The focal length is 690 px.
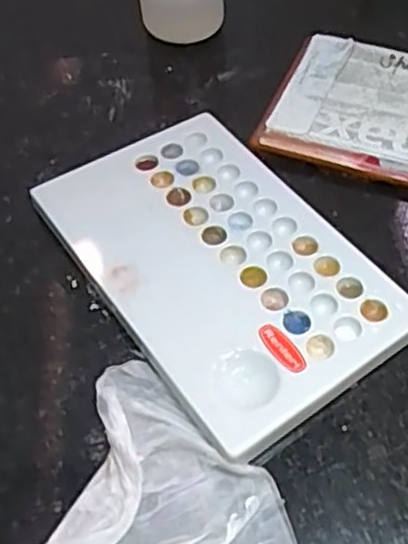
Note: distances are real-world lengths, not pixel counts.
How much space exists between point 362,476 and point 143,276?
0.370 ft

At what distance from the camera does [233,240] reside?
0.288m

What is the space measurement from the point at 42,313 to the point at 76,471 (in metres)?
0.068

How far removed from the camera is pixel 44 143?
13.69 inches

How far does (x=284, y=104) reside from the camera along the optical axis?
1.097 ft

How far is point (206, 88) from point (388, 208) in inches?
4.83

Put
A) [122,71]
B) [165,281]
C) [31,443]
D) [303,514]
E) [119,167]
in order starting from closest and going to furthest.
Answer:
[303,514], [31,443], [165,281], [119,167], [122,71]

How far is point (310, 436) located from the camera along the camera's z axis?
0.244 metres

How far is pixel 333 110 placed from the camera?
1.078 ft

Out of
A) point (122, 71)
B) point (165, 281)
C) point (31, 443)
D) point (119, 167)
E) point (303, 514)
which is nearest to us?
point (303, 514)

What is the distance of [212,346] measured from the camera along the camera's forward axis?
0.850 ft

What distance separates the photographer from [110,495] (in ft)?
0.773

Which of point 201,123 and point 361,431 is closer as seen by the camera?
point 361,431

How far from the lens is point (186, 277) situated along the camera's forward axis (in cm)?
28.0

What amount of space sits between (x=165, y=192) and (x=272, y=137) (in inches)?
2.35

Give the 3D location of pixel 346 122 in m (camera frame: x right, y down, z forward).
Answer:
(0.068, -0.072, 0.324)

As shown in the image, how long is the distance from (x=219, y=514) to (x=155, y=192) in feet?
0.458

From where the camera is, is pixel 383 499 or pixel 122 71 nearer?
pixel 383 499

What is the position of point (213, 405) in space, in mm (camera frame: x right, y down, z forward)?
(4, 46, 245)

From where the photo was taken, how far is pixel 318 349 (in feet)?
0.836

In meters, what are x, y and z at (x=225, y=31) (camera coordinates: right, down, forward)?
(0.012, -0.140, 0.396)

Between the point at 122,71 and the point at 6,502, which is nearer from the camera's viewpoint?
the point at 6,502

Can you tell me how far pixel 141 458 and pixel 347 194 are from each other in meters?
0.152
